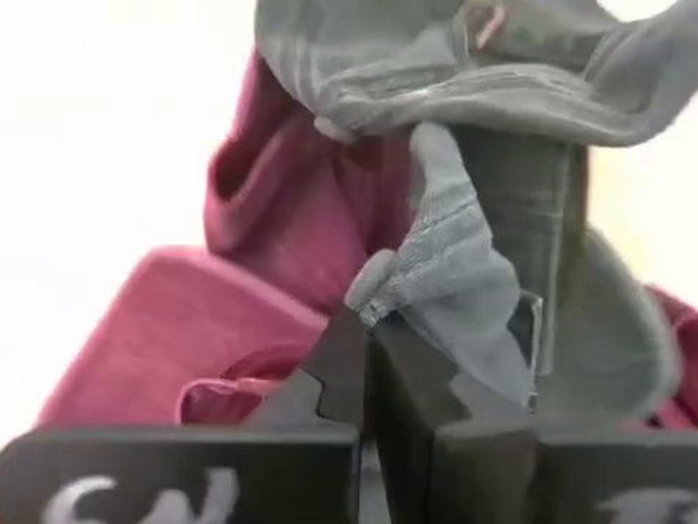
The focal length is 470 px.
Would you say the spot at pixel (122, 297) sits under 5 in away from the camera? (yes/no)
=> No.
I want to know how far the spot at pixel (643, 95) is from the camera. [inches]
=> 5.1 in.
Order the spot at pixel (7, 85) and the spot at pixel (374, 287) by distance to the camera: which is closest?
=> The spot at pixel (374, 287).
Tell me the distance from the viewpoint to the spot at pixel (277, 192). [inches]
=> 8.9 in.
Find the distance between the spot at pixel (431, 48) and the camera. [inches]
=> 5.7 in.
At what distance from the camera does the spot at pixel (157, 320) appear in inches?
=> 9.2 in.
